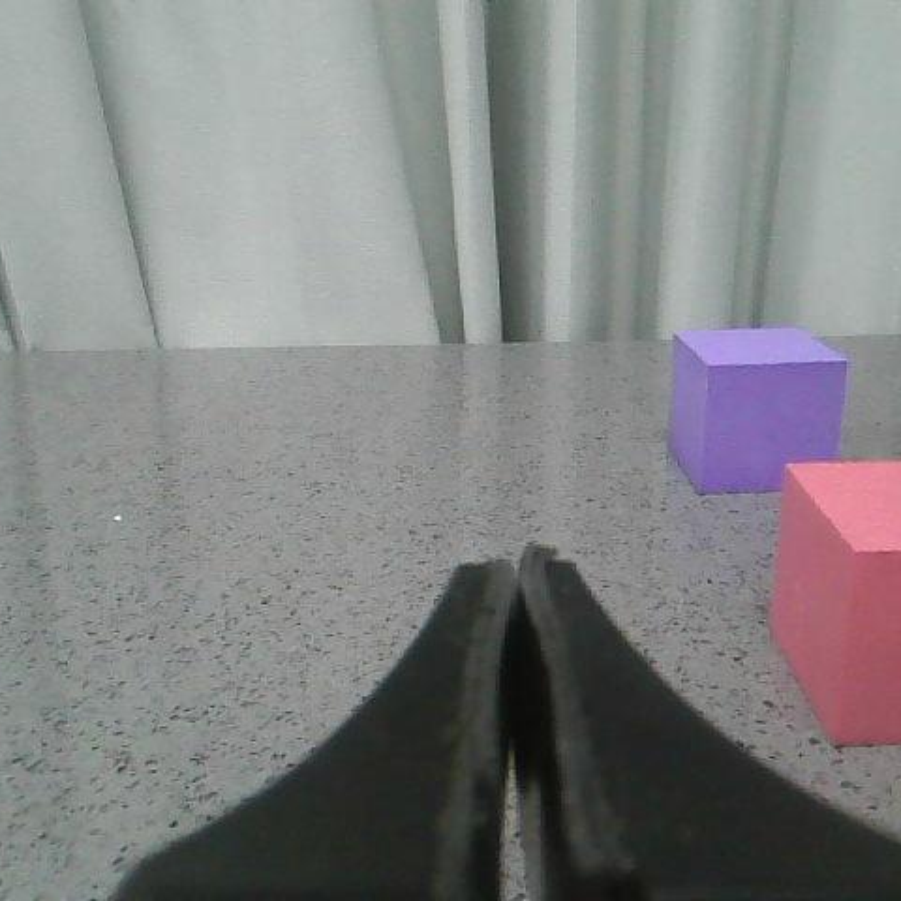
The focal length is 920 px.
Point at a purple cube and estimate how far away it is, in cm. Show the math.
Pixel: (759, 393)
Endpoints: (671, 411), (841, 411)
Apparent span = 841 - 671 = 170 px
Physical span ~ 7.9 cm
Distance = focal length * physical span / apparent span = 920 * 7.9 / 170 = 42.8 cm
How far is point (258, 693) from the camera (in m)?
0.274
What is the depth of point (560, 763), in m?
0.075
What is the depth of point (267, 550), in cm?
36.1
